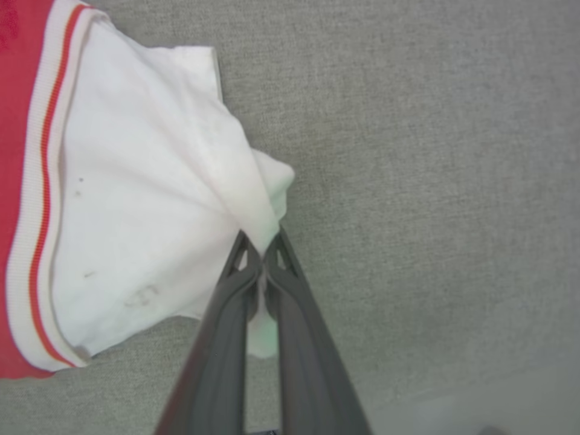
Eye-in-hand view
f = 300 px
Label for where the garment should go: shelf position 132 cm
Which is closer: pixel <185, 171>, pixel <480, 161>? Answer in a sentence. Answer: Checking pixel <185, 171> against pixel <480, 161>, the one with less depth is pixel <185, 171>.
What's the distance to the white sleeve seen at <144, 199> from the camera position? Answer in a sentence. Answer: The distance from the camera to the white sleeve seen at <144, 199> comes out to 0.111 m.
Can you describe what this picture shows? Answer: A dark gripper is pinching the white part of a red and white piece of clothing or cloth that lies on a grey surface.
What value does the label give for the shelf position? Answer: 132 cm
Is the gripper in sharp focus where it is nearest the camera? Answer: No, it's blurry
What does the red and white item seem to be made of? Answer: Fabric
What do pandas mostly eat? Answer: Pandas mostly eat bamboo.
